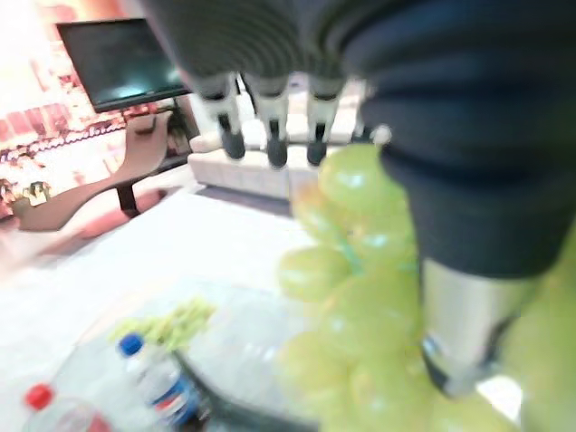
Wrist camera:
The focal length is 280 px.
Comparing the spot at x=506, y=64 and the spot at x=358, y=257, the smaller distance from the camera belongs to the spot at x=506, y=64.
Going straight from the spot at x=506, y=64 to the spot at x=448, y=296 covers 45 mm.
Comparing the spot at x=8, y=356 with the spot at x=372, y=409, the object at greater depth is the spot at x=8, y=356.
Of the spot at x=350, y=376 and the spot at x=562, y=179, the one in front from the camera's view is the spot at x=562, y=179.
